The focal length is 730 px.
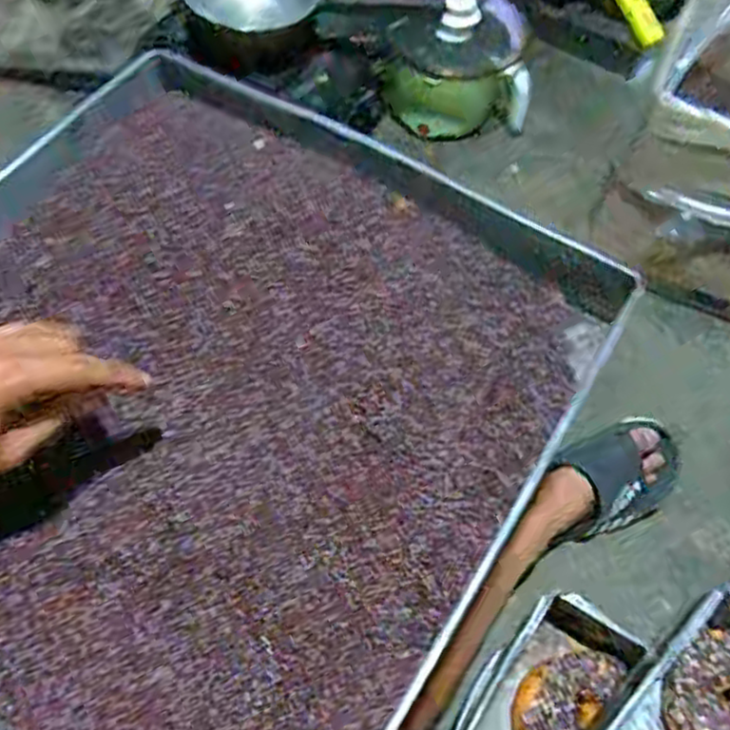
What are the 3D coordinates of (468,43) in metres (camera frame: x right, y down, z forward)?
(0.161, -0.508, 1.201)

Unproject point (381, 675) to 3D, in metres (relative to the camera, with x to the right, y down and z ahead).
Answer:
(0.009, 0.178, 0.411)

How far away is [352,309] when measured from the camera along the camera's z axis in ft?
1.772

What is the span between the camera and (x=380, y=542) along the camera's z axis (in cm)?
45.7

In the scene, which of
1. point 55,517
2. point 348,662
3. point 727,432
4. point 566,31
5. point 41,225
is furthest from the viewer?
point 566,31

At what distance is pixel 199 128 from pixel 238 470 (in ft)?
0.960

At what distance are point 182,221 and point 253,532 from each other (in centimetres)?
25.3

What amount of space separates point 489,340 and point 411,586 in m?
0.201

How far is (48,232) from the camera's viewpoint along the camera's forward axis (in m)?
0.545

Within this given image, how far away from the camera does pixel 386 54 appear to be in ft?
3.908

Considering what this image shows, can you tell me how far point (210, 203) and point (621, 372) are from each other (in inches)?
30.62

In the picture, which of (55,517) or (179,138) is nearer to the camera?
(55,517)

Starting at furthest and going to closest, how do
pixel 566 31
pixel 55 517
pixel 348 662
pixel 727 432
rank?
pixel 566 31 → pixel 727 432 → pixel 55 517 → pixel 348 662

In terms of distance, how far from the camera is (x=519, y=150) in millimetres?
1259

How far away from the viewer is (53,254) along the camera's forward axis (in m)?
0.548

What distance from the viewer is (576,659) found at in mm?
583

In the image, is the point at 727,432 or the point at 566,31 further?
the point at 566,31

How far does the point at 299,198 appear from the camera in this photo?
0.590 m

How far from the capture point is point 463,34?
3.906 ft

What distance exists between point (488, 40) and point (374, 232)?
2.528 ft

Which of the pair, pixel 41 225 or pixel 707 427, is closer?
pixel 41 225

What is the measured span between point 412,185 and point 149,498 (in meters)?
0.320

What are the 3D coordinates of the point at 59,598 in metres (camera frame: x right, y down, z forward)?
(-0.189, 0.144, 0.438)
